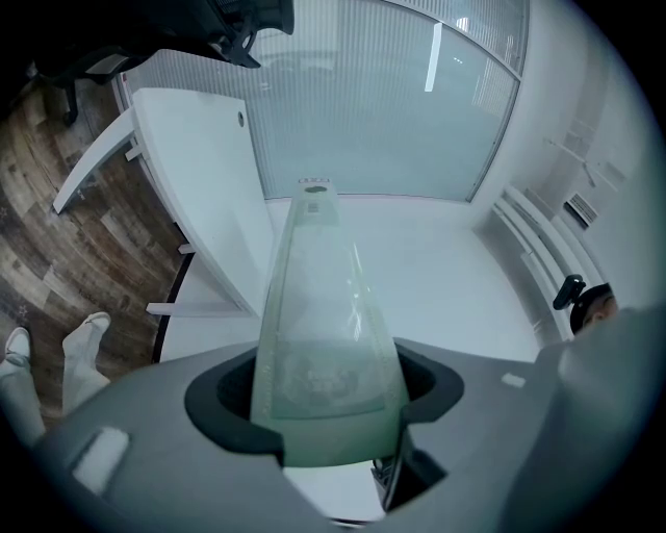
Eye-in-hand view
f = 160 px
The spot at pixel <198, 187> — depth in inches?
11.5 inches

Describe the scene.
A grey gripper with dark jaws holds a long, pale green translucent object in a mostly white room, seen through a fisheye lens. Behind it are a white panel-like piece of furniture and a large frosted or ribbed glass panel. Someone's legs and white shoes show on the wood-look floor at the left, and part of a head in dark headwear is visible at the right.

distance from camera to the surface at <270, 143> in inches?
25.1 inches

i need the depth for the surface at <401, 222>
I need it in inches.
43.7 inches

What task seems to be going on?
Holding a long greenish translucent object

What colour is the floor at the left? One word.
Brown

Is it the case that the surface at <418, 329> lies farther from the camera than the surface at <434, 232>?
no

